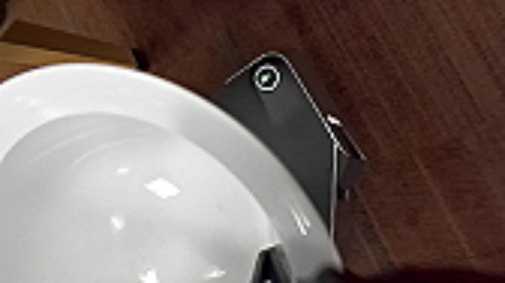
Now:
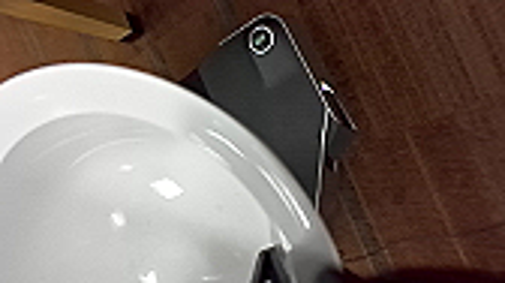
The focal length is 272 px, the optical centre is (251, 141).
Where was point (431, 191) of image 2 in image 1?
[444, 212]
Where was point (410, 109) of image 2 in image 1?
[416, 132]
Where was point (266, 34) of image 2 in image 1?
[271, 73]
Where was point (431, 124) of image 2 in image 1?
[439, 146]
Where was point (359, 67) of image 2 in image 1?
[362, 93]
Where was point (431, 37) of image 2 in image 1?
[432, 62]
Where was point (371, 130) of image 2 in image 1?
[379, 154]
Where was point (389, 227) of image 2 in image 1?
[404, 250]
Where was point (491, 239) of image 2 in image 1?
out of view
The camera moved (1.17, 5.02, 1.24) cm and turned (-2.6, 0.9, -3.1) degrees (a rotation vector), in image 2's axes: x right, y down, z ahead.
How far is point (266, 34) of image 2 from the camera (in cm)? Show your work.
Match in image 1: (271, 73)
Lens distortion: small
Without the rotation = (271, 73) rotated by (2.6, -0.9, 3.1) degrees = (271, 61)
Disparity in y = 61 − 34 = 27 px
Pixels from centre = 61 − 141 = -80 px
Depth = (focal length × move down − pixels from centre × move ahead) ÷ disparity = (272 × 5.02 − (-80) × 1.24) ÷ 27 = (1365.44 − (-99.2)) ÷ 27 = 1464.64 ÷ 27 = 54.2 cm
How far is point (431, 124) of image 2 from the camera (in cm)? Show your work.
Match in image 1: (439, 146)
Lens distortion: small
Without the rotation = (439, 146) rotated by (2.6, -0.9, 3.1) degrees = (432, 144)
Disparity in y = 144 − 124 = 20 px
Pixels from centre = 144 − 141 = 3 px
Depth = (focal length × move down − pixels from centre × move ahead) ÷ disparity = (272 × 5.02 − 3 × 1.24) ÷ 20 = (1365.44 − 3.72) ÷ 20 = 1361.72 ÷ 20 = 68.1 cm
